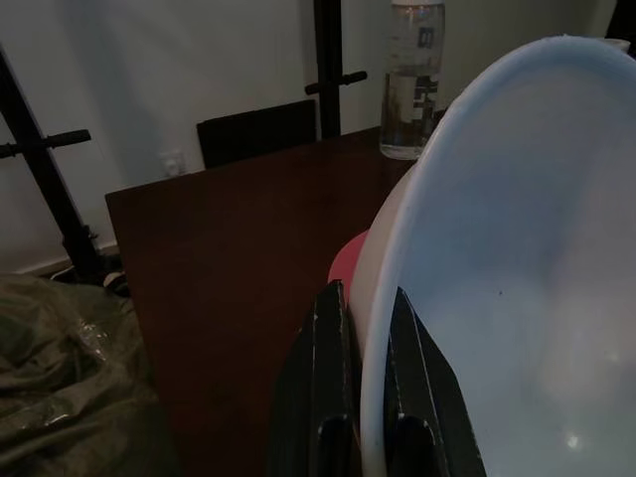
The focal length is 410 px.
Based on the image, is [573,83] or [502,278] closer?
[573,83]

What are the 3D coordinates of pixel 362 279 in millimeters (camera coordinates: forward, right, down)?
(86, 8, 9)

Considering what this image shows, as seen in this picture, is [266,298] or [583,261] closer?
[583,261]

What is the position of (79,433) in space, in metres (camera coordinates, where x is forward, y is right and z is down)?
(0.554, -0.339, 0.271)

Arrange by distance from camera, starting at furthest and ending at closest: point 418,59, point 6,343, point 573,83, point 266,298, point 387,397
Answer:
point 6,343
point 418,59
point 266,298
point 573,83
point 387,397

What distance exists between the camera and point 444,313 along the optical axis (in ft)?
0.424

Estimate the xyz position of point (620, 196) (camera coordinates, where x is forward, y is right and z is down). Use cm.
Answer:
(13.4, 9.8, -1.4)

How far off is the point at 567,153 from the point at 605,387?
83mm

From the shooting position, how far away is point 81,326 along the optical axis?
67.6 centimetres

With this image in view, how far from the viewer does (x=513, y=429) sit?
0.446 feet

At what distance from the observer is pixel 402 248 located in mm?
69

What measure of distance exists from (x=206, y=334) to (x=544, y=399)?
24.7cm

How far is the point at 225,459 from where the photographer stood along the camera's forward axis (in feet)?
0.784

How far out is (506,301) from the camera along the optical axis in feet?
0.462

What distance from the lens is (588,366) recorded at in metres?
0.143

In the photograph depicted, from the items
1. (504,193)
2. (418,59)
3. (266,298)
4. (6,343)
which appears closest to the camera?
(504,193)

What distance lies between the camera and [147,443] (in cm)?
60.9

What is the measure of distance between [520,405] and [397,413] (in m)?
0.097

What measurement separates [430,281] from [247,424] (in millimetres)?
187

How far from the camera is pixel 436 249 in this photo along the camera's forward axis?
12.4 cm

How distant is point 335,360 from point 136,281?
0.352 meters

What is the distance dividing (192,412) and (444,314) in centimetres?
20.6

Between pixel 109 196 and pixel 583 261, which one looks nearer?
pixel 583 261
